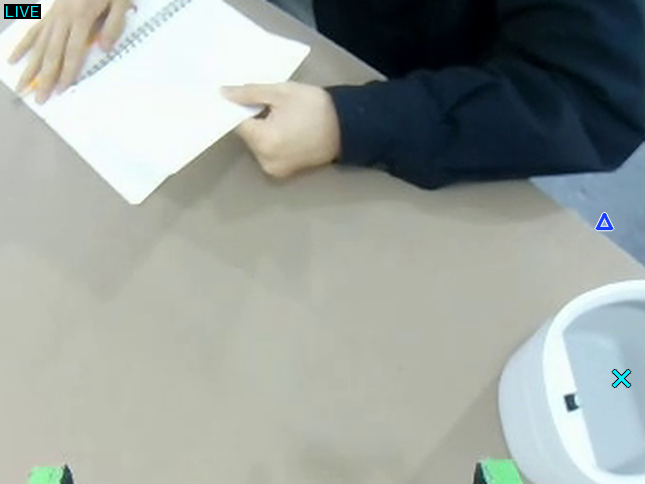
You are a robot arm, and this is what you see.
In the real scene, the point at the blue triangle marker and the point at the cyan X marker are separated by 1.101 m, point to point.
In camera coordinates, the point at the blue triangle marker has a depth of 1.526 m.
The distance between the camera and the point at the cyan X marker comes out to 0.519 m.
